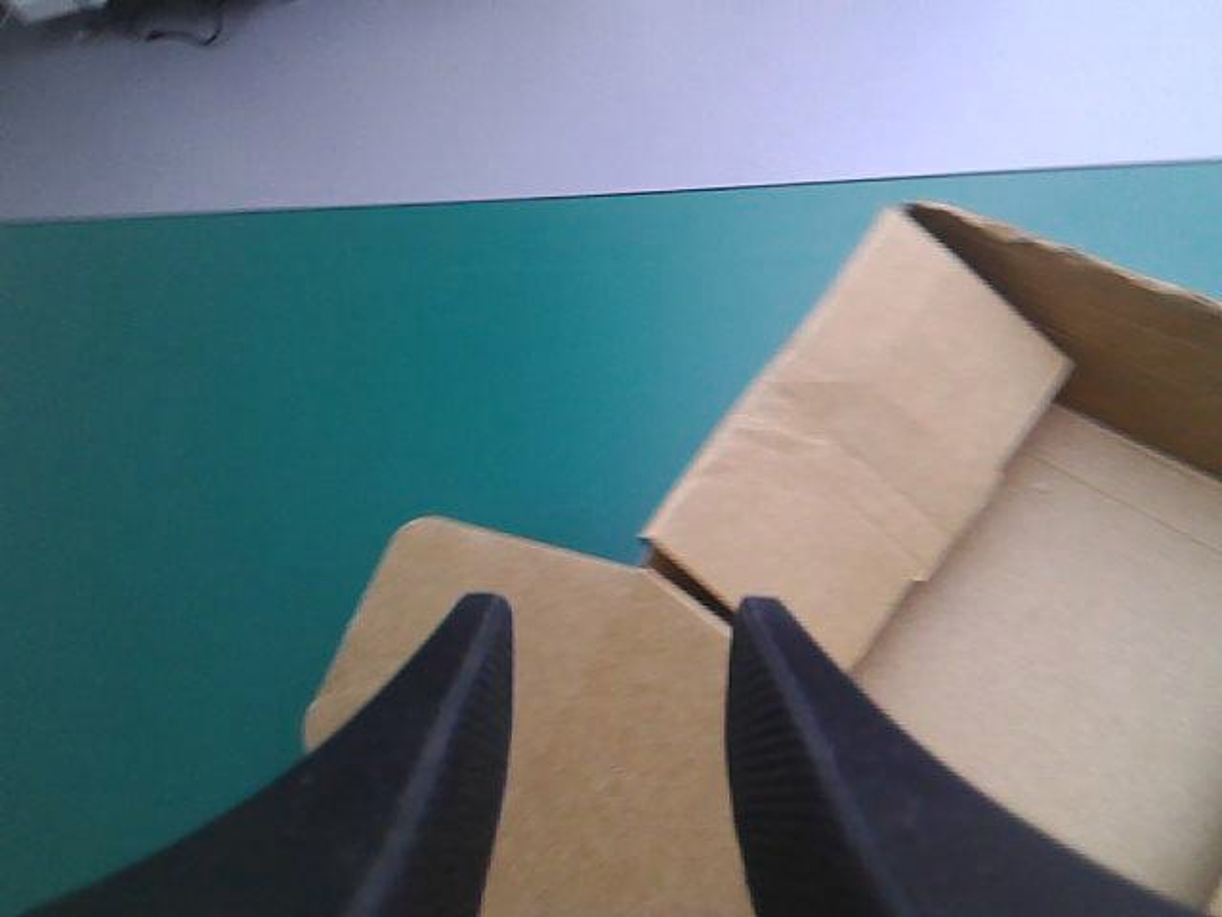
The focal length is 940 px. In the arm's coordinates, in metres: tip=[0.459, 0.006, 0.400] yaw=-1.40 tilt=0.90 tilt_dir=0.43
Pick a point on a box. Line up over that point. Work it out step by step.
Box: pixel (1058, 449)
Where the gripper would land: (848, 848)
Gap right in the picture ≈ 0.112 m
Gap up in the picture ≈ 0.166 m
Picture right, in the arm's axes = (cos(yaw), sin(yaw)) = (cos(-1.40), sin(-1.40)) = (0.170, -0.985)
Picture up, in the arm's axes = (-sin(yaw), cos(yaw)) = (0.985, 0.170)
Move = gap right × picture right + gap up × picture up = 0.112 × (0.170, -0.985) + 0.166 × (0.985, 0.170) = (0.183, -0.082) m
Target = tip + move = (0.459, 0.006) + (0.183, -0.082) = (0.642, -0.076) m
Length of the move = √(0.183² + (-0.082)²) = 0.201 m
Lined up to begin with (within 0.02 m)? 0.201 ≥ 0.02, so no
